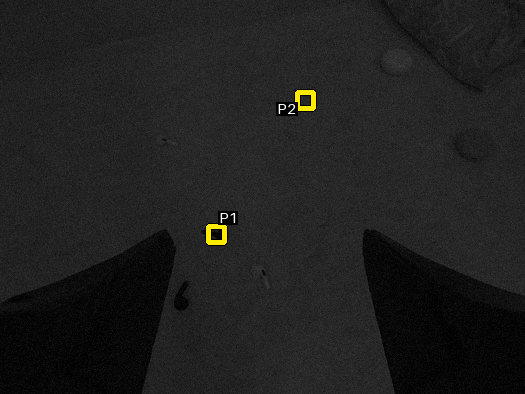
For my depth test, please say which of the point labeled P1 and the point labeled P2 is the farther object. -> the point labeled P2
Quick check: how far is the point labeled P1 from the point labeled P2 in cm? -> 25.2 cm
